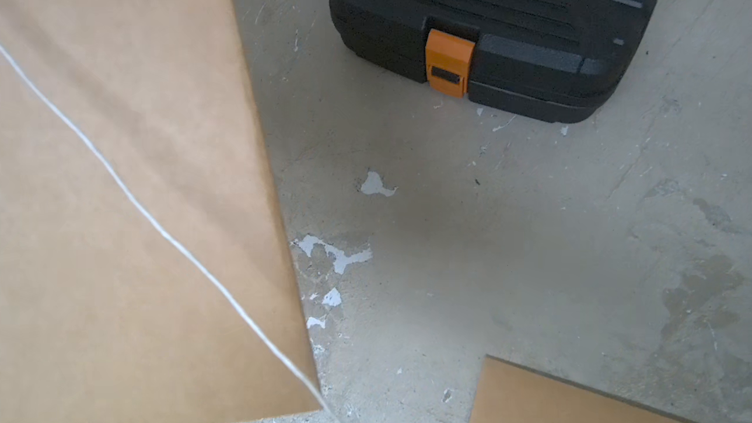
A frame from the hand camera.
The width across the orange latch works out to 3.6 cm.
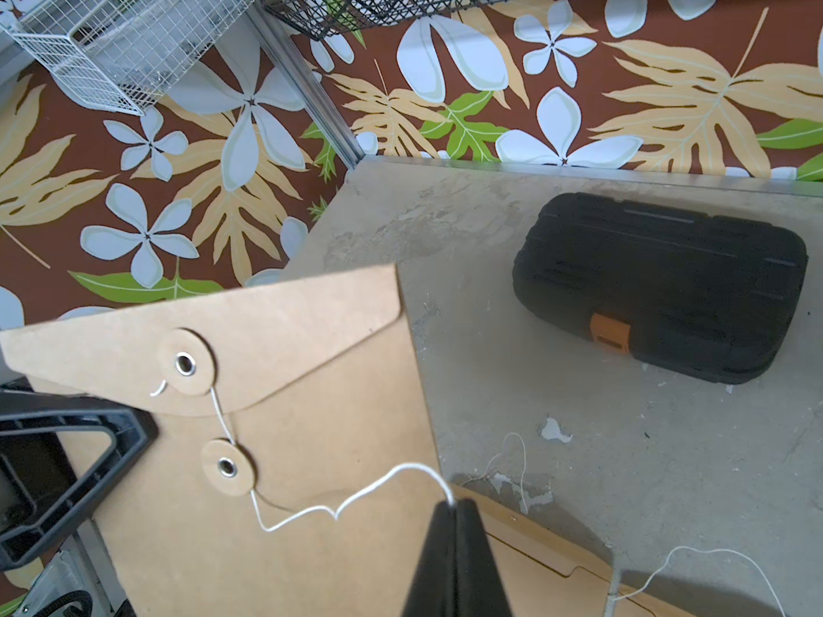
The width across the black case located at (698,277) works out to 14.7 cm.
